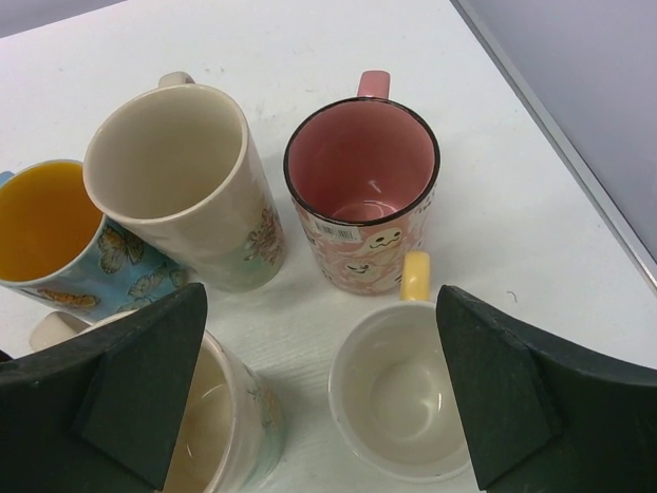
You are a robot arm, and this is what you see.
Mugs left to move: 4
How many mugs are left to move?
4 mugs
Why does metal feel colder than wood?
Metal conducts heat away from your skin faster than wood does.
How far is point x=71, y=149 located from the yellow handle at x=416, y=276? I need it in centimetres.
37.4 centimetres.
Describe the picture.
Several colourful and cream mugs stand on a white surface, with two dark gripper fingers reaching in from the bottom.
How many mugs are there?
Five mugs
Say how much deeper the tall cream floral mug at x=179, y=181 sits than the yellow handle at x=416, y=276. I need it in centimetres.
6.4 centimetres.
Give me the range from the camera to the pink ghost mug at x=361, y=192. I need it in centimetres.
32.4 centimetres.
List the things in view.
Mugs, white table, dark gripper fingers
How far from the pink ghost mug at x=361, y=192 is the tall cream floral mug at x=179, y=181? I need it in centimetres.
13.5 centimetres.
